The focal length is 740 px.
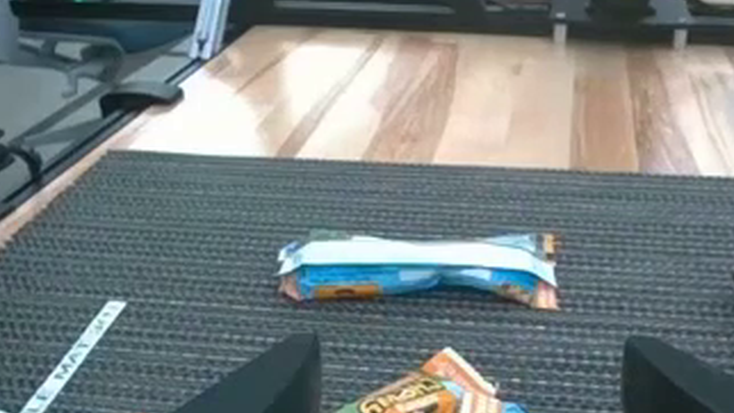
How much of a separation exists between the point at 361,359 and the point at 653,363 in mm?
234

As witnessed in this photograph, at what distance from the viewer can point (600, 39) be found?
692mm

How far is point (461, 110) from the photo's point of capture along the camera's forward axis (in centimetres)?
55.4

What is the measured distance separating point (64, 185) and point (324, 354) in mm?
239

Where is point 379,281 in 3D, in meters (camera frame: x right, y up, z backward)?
(0.006, -0.036, -0.348)

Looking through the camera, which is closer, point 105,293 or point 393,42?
point 105,293

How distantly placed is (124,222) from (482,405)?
0.254 metres

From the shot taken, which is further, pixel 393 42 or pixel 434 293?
pixel 393 42

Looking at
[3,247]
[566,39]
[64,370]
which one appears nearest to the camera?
[64,370]

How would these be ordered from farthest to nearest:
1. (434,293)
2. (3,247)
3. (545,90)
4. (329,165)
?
(545,90), (329,165), (3,247), (434,293)

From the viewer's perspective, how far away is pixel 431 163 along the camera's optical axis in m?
0.479

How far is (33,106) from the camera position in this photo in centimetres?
289.7

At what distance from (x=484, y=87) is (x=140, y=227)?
29.8 centimetres

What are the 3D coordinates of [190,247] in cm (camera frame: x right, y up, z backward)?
(-9.5, -2.3, -40.4)

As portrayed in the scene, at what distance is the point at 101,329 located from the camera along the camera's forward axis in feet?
1.128

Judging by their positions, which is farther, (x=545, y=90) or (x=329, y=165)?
(x=545, y=90)

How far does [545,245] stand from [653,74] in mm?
311

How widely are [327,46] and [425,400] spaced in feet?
1.612

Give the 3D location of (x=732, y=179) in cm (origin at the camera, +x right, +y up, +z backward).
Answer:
(22.6, 1.7, -44.3)

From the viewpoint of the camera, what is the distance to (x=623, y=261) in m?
0.372

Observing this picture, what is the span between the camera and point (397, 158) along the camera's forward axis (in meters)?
0.485

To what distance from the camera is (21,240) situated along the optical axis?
41.5 centimetres

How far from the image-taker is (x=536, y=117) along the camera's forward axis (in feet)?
1.758
